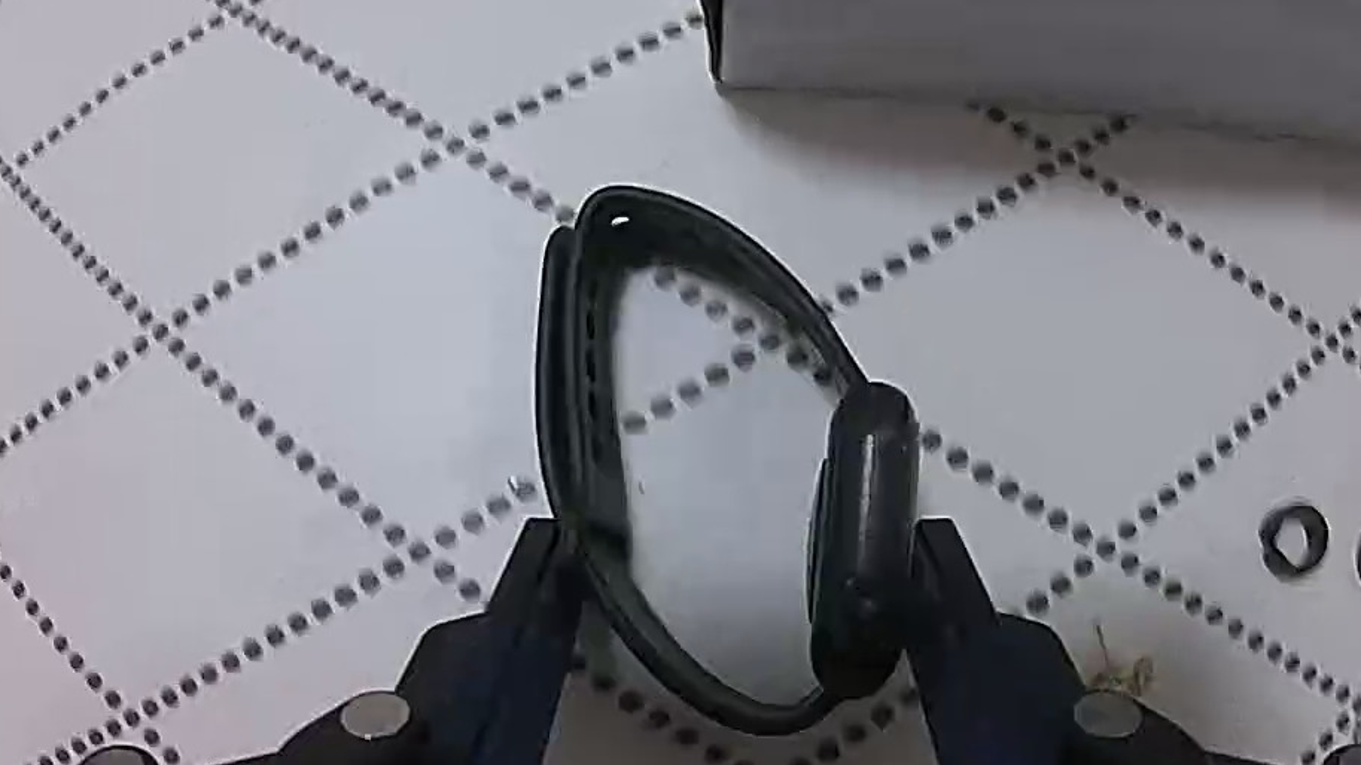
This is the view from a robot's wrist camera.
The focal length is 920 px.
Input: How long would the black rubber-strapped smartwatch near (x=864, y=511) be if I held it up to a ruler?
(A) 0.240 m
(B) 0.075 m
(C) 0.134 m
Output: B
